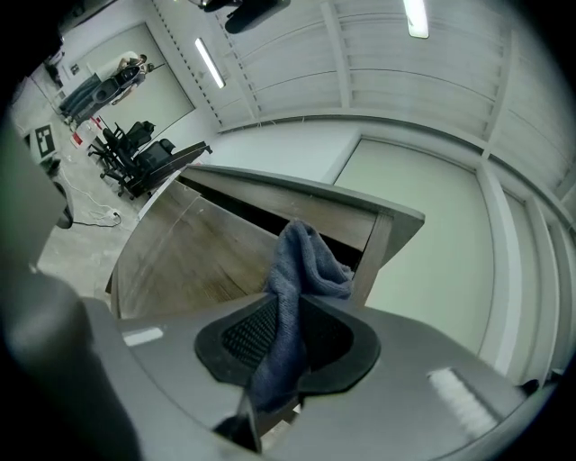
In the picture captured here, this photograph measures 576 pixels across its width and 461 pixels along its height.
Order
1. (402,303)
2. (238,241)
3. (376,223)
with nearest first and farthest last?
(376,223) → (238,241) → (402,303)

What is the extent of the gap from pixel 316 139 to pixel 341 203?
1552 mm

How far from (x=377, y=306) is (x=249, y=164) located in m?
1.706

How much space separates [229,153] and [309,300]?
2398 millimetres

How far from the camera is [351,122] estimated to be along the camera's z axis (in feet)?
4.577

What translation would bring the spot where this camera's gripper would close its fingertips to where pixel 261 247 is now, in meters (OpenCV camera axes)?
(-0.029, -0.033, 0.047)

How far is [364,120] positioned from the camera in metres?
1.339

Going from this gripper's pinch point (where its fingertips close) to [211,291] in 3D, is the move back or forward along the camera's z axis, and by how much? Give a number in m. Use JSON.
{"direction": "forward", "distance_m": 0.032}

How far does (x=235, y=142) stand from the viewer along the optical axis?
2.098 metres

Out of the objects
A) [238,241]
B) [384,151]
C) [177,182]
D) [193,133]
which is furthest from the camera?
[193,133]

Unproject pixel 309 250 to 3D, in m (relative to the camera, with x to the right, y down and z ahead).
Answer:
(0.013, 0.016, 0.102)

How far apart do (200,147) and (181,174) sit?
2.404m

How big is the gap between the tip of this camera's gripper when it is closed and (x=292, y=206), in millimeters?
105

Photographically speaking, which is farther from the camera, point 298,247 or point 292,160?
point 292,160

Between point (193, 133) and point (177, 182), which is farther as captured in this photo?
point (193, 133)

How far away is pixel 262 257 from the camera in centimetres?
14.6

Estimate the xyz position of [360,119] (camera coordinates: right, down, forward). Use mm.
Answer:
(893, -1449, 1366)

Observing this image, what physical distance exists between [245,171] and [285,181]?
0.358 ft

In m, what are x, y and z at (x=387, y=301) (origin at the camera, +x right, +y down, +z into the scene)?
(0.512, 0.386, 0.587)

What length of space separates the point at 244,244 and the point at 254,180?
132 millimetres

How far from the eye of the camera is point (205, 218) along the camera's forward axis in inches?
8.80

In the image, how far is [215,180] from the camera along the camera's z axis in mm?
297

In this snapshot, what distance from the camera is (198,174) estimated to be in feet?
1.231

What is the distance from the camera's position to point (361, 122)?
1.329 metres

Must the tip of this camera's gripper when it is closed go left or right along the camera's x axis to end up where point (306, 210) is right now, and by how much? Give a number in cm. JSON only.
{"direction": "right", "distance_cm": 2.4}

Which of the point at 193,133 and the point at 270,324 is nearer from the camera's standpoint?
the point at 270,324

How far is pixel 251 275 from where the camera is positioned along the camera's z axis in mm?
137
